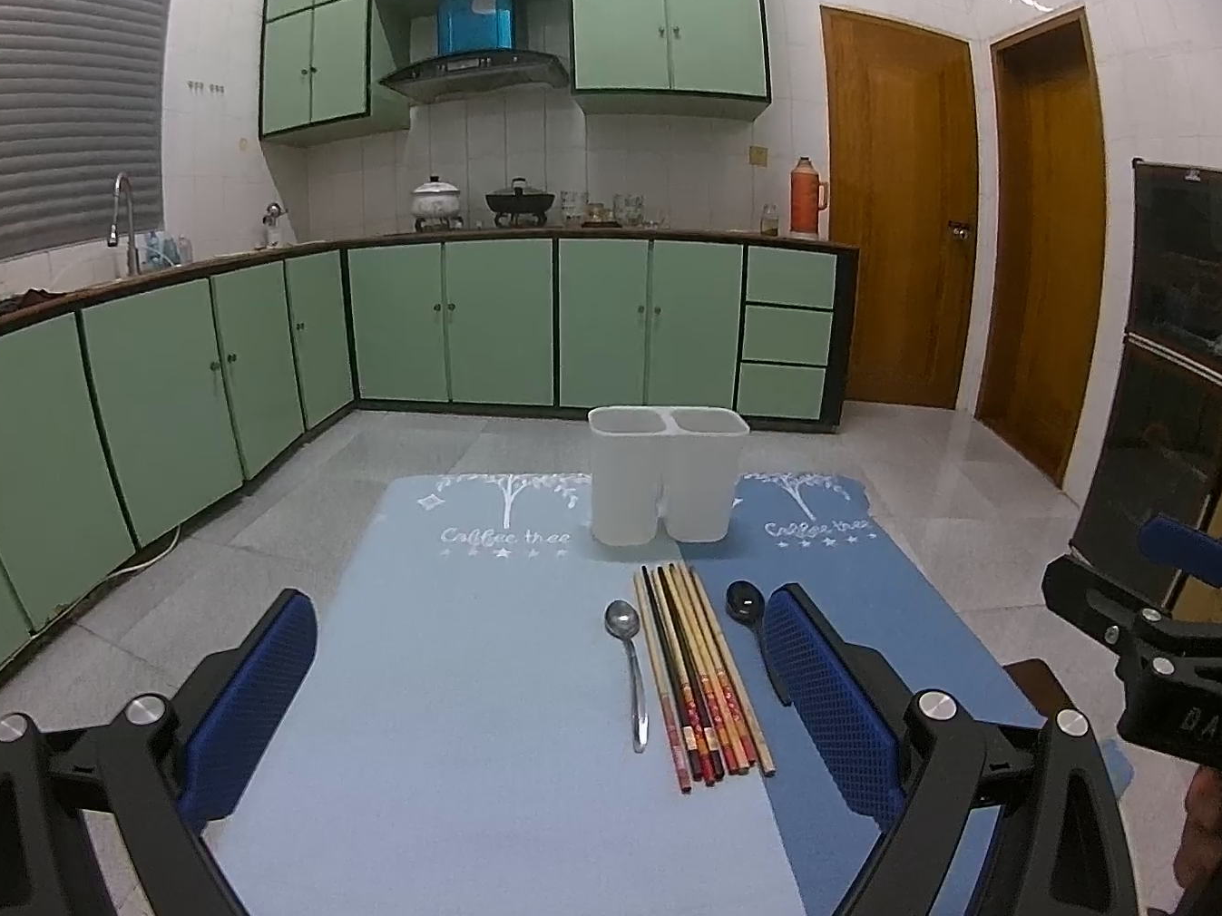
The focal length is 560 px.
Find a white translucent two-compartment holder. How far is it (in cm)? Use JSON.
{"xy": [673, 462], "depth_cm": 51.4}
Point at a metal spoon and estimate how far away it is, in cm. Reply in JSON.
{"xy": [622, 621], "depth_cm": 42.7}
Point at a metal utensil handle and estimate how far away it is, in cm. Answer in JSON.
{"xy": [638, 687], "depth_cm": 37.0}
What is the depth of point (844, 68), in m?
1.949
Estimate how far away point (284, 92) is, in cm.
209.3
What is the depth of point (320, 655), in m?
0.395
